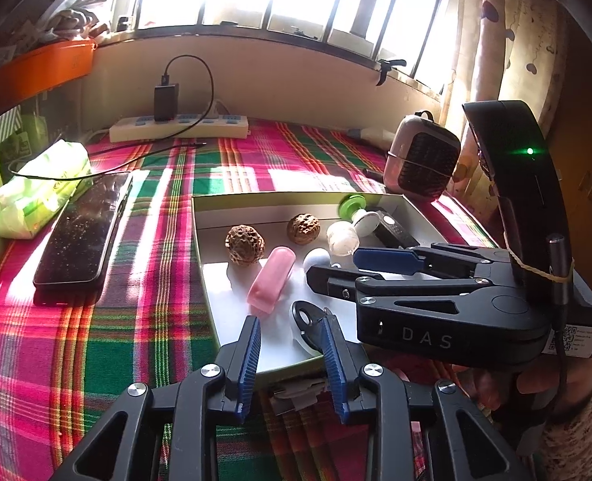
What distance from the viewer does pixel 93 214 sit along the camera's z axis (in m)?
0.179

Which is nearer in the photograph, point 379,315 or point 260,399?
point 379,315

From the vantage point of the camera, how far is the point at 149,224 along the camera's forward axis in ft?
0.665

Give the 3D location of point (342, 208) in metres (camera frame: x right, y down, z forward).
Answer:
(0.048, -0.033, 0.253)

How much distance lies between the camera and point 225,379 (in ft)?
0.234

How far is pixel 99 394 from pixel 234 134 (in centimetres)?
40.9

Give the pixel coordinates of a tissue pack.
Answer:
(36, 191)

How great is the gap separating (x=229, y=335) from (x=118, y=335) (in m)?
0.077

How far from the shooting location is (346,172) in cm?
38.6

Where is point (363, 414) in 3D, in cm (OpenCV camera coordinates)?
(2.1, 5.3, 6.0)

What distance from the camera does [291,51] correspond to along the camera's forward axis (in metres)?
0.431

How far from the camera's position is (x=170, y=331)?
137 mm

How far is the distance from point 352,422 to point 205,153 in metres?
0.359

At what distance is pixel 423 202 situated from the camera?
15.16 inches

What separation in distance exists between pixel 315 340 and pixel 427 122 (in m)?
0.344

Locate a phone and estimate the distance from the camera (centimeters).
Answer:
(85, 236), 15.8 centimeters

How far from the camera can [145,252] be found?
0.583ft

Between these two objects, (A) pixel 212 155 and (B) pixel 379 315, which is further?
(A) pixel 212 155

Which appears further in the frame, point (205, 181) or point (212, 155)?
point (212, 155)
